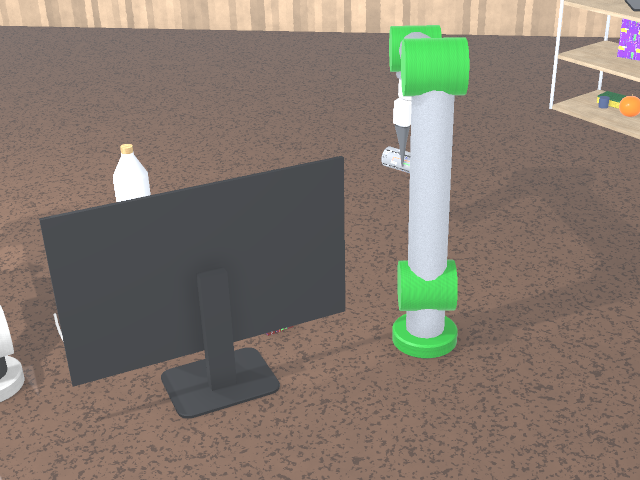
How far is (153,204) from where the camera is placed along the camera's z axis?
1612 mm

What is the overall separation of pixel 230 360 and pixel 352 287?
47.6 centimetres

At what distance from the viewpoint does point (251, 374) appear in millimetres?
1868

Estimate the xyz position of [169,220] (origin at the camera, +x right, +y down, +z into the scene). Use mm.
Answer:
(-280, -36, 1640)

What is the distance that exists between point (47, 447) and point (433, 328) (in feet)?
2.714

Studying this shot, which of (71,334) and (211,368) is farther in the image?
(211,368)

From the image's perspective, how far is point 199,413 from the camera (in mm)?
1763

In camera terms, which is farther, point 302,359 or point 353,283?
point 353,283

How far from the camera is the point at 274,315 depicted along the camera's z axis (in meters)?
1.839

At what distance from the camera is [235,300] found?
5.844 feet

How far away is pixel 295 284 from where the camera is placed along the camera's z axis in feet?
5.996

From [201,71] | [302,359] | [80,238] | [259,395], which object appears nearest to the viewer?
[80,238]

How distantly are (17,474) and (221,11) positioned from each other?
3.030m

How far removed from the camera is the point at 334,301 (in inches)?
74.47

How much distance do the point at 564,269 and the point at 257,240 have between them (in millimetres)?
894

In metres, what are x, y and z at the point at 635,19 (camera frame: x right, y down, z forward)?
(1.016, -0.710, 2.841)

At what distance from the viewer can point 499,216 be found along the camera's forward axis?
8.195 feet
